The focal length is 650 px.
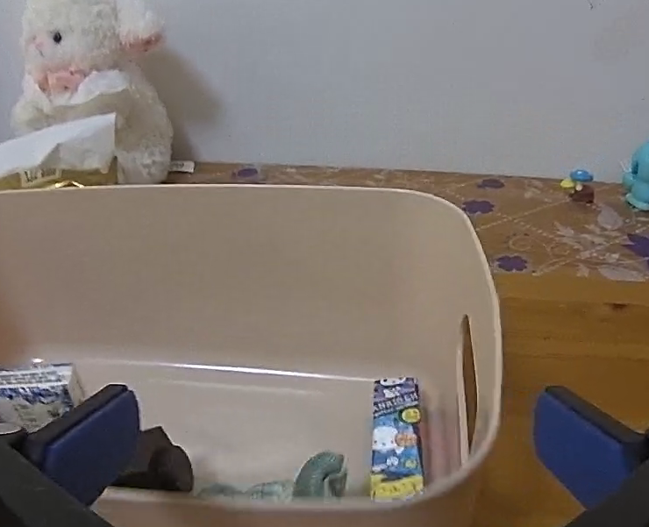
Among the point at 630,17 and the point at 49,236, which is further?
the point at 630,17

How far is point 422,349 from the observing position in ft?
1.146

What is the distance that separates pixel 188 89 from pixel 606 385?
50.6 cm

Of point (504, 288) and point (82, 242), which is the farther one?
point (504, 288)

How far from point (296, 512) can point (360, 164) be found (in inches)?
21.28

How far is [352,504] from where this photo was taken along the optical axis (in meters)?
0.158

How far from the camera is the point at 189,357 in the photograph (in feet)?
1.268

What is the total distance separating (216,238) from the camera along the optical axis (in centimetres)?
34.9

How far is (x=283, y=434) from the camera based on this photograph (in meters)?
0.341

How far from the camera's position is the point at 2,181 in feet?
1.600

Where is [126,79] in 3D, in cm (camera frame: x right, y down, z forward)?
(-18.7, -17.1, 57.8)

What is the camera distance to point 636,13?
53.8cm

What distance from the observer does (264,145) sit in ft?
2.235

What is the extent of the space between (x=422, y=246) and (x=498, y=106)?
34.1cm

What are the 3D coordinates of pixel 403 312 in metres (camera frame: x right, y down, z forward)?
(0.042, 0.026, 0.349)

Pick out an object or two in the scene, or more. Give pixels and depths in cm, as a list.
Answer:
- greenish dinosaur-like toy [311, 478]: 30.6 cm

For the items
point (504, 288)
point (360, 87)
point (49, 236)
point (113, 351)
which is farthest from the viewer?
point (360, 87)

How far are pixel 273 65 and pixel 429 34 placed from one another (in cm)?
15.9
